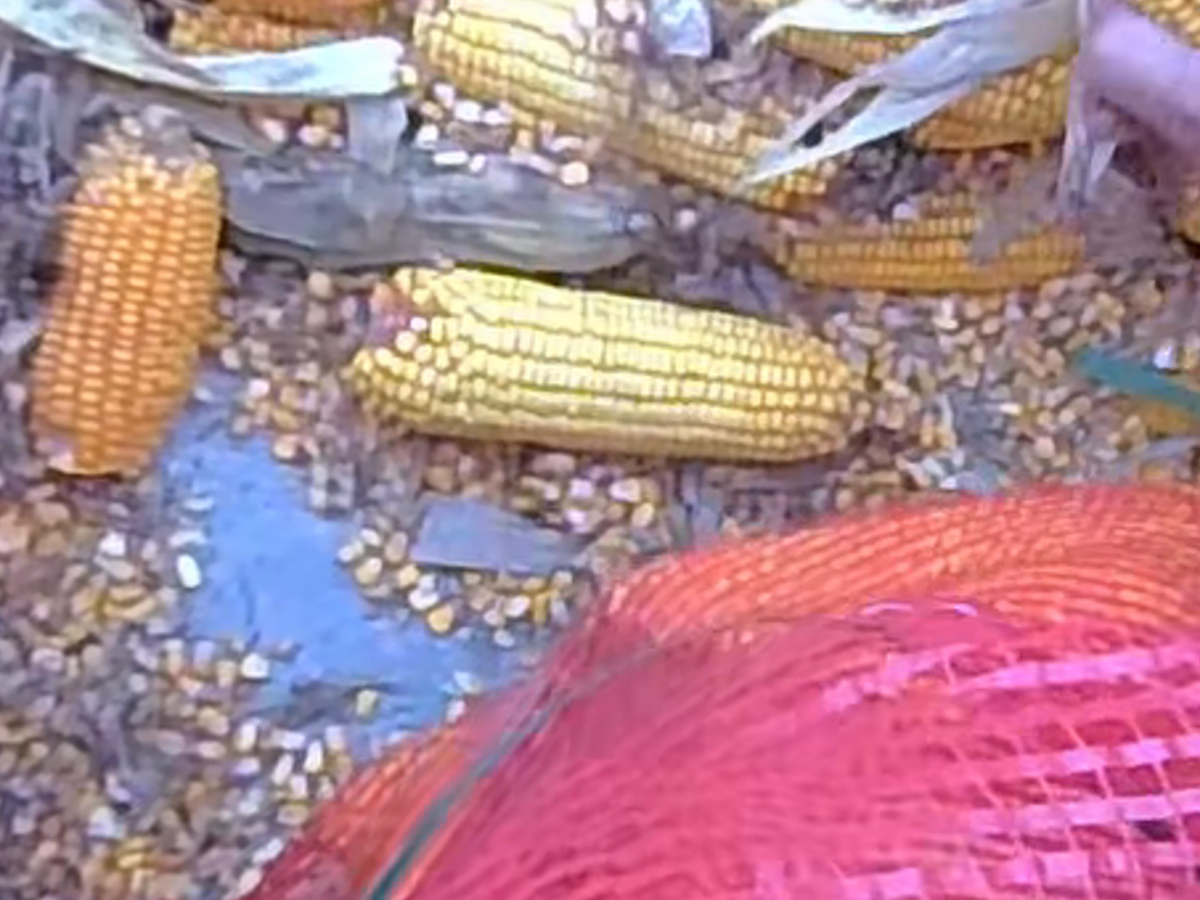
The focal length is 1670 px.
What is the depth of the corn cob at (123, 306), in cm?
57.3
